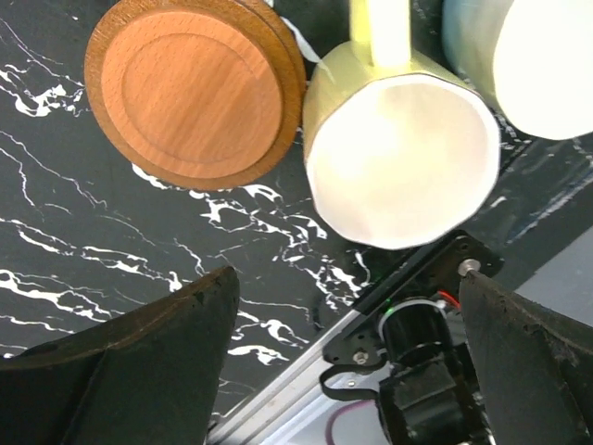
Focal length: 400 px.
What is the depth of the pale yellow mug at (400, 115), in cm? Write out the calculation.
Actual size ≈ 7.0 cm
Edge pixels: (310, 182), (453, 76)
Size in the image = √((453 - 310)² + (182 - 76)²) = 178 px
Depth = focal length × actual size / size in the image = 400 × 7.0 / 178 = 15.7 cm
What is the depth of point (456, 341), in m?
0.32
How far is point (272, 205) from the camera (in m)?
0.30
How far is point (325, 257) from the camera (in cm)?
34.1
